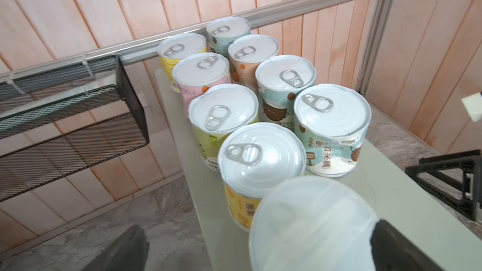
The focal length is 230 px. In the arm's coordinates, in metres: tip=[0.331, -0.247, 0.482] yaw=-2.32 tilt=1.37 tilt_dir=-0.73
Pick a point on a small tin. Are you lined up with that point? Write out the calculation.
Small tin: pixel (332, 111)
Where the gripper would land if it went straight down: (262, 270)
Gap right in the image ≈ 0.074 m
Gap up in the image ≈ 0.137 m
Image right, in the arm's axes = (cos(yaw), sin(yaw)) = (cos(-2.32), sin(-2.32)) = (-0.681, -0.732)
Image up, in the arm's axes = (-sin(yaw), cos(yaw)) = (0.732, -0.681)
Move = gap right × image right + gap up × image up = 0.074 × (-0.681, -0.732) + 0.137 × (0.732, -0.681) = (0.050, -0.147) m
New position = tip + move = (0.331, -0.247) + (0.050, -0.147) = (0.381, -0.394) m
Distance to move = √(0.050² + (-0.147)²) = 0.155 m
Lined up (within 0.02 m)? 0.155 ≥ 0.02, so no
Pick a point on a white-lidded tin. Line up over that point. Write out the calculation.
White-lidded tin: pixel (286, 74)
Where the gripper would land if it went straight down: (262, 270)
Gap right in the image ≈ 0.035 m
Gap up in the image ≈ 0.203 m
Image right, in the arm's axes = (cos(yaw), sin(yaw)) = (cos(-2.32), sin(-2.32)) = (-0.681, -0.732)
Image up, in the arm's axes = (-sin(yaw), cos(yaw)) = (0.732, -0.681)
Move = gap right × image right + gap up × image up = 0.035 × (-0.681, -0.732) + 0.203 × (0.732, -0.681) = (0.125, -0.164) m
New position = tip + move = (0.331, -0.247) + (0.125, -0.164) = (0.456, -0.411) m
Distance to move = √(0.125² + (-0.164)²) = 0.206 m
Lined up to begin with (within 0.02 m)? 0.206 ≥ 0.02, so no
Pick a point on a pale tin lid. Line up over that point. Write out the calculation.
Pale tin lid: pixel (261, 158)
Where the gripper would land if it went straight down: (262, 270)
Gap right in the image ≈ 0.000 m
Gap up in the image ≈ 0.086 m
Image right, in the arm's axes = (cos(yaw), sin(yaw)) = (cos(-2.32), sin(-2.32)) = (-0.681, -0.732)
Image up, in the arm's axes = (-sin(yaw), cos(yaw)) = (0.732, -0.681)
Move = gap right × image right + gap up × image up = 0.000 × (-0.681, -0.732) + 0.086 × (0.732, -0.681) = (0.063, -0.059) m
New position = tip + move = (0.331, -0.247) + (0.063, -0.059) = (0.394, -0.306) m
Distance to move = √(0.063² + (-0.059)²) = 0.086 m
Lined up to begin with (within 0.02 m)? 0.086 ≥ 0.02, so no
